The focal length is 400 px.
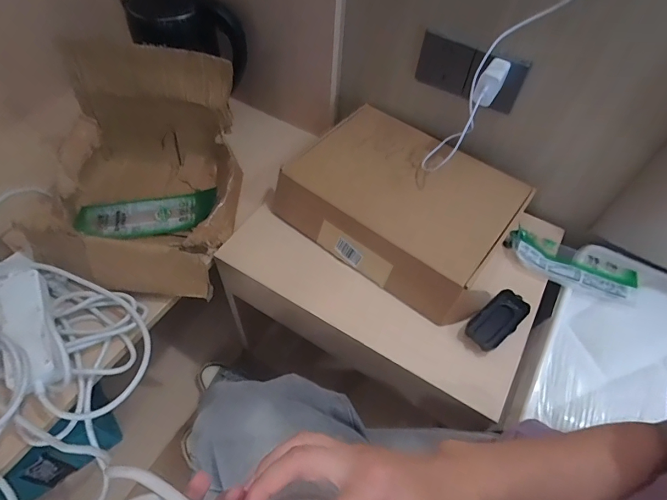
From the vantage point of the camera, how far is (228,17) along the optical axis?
679 mm

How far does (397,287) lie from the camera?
629 mm

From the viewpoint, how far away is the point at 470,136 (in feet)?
2.252

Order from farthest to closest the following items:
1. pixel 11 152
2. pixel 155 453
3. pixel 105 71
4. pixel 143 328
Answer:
pixel 155 453
pixel 11 152
pixel 105 71
pixel 143 328

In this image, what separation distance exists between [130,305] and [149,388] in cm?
46.3

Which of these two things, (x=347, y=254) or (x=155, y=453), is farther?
(x=155, y=453)

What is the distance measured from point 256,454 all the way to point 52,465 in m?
0.608

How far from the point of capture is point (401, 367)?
22.83 inches

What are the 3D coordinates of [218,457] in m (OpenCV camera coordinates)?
(-0.124, 0.225, 0.435)

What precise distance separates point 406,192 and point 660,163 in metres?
0.378

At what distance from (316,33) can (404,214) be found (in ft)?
1.185

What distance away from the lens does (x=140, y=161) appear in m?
0.750

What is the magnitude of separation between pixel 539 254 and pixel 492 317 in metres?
0.150

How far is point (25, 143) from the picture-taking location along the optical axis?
2.376ft

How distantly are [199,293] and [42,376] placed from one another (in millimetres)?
213

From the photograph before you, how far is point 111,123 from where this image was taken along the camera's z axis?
2.283ft

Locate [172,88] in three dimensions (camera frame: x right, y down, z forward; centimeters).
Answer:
(-26.3, -26.3, 65.8)

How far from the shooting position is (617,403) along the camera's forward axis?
557 millimetres

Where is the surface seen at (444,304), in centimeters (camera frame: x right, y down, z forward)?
(16.3, 8.0, 59.4)

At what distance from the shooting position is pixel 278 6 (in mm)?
730

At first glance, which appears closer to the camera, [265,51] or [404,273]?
[404,273]

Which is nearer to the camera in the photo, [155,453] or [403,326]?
[403,326]

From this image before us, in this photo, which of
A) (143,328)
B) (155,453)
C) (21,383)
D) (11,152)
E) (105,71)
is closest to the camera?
(21,383)
